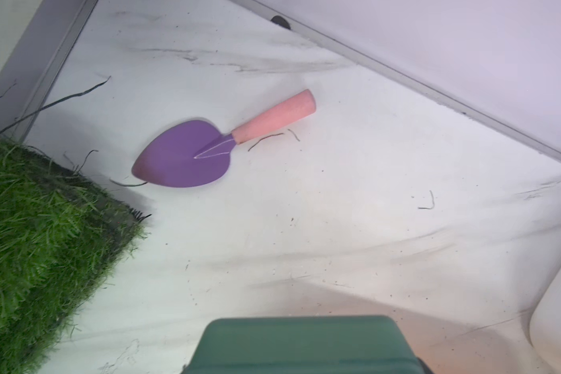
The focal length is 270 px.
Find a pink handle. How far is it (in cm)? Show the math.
Location: (299, 105)
Edges: (235, 140), (313, 99)
Apparent size = √((313 − 235)² + (140 − 99)²) = 88 px
Real size ≈ 10.0 cm
Depth = focal length × real size / apparent size = 270 × 10.0 / 88 = 30.7 cm
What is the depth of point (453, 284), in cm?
35.1
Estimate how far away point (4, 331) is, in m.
0.241
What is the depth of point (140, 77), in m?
0.314
